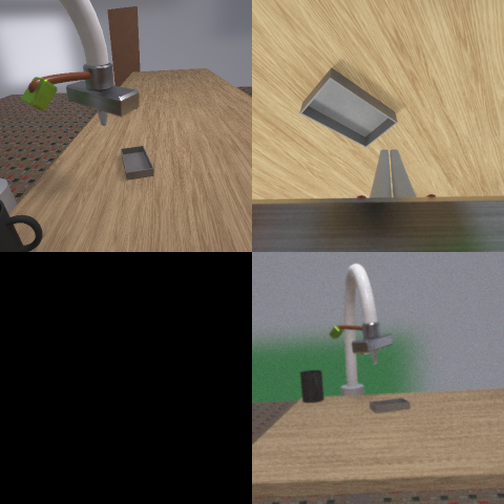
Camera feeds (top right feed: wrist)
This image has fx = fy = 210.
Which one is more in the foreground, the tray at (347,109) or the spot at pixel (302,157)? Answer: the tray at (347,109)
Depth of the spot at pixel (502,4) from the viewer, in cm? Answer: It's 21.4 cm away.
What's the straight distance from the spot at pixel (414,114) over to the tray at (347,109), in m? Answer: About 0.098 m.
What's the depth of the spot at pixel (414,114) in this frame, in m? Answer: Its depth is about 0.309 m.
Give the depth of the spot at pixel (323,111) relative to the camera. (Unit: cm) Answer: It's about 28.5 cm away.
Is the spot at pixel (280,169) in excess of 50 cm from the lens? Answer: no
